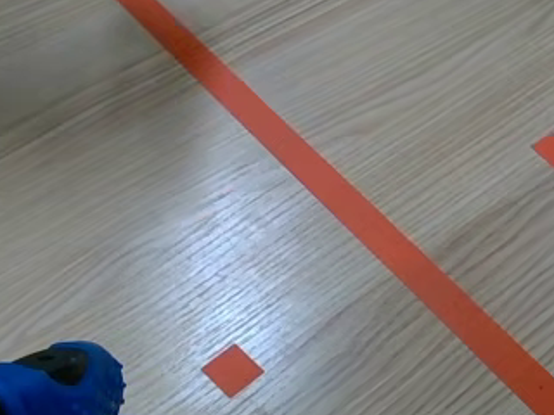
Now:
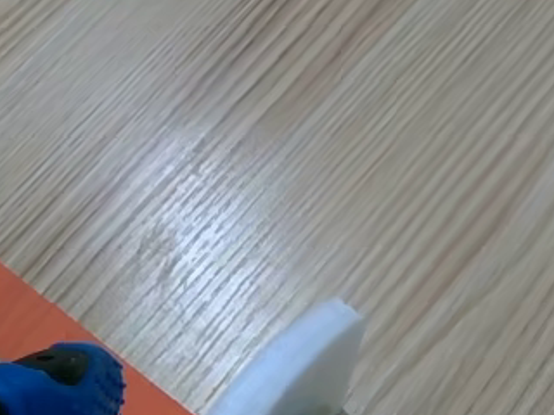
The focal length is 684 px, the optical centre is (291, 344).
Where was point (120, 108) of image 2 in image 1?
out of view
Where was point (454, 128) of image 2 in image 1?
[414, 20]
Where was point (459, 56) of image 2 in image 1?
out of view
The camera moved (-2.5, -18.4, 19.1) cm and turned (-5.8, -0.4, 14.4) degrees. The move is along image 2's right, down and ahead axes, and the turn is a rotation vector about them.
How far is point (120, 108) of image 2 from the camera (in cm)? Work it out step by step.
Match in image 1: out of view, so can't triangulate
Estimated depth ≈ 19.9 cm
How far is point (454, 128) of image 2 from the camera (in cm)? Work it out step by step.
Match in image 1: (414, 20)
Lens distortion: small
With the camera's turn undone = (414, 20) rotated by (5.8, 0.4, -14.4) degrees = (328, -92)
Shift in y = -92 - 128 = -220 px
Pixels from centre = -92 - 344 = -436 px
Depth = (focal length · move down - pixels from centre · move ahead) / shift = (684 · (-18.4) - (-436) · 19.1) / (-220) = (-12585.6 - (-8327.6)) / (-220) = -4258 / (-220) = 19.4 cm
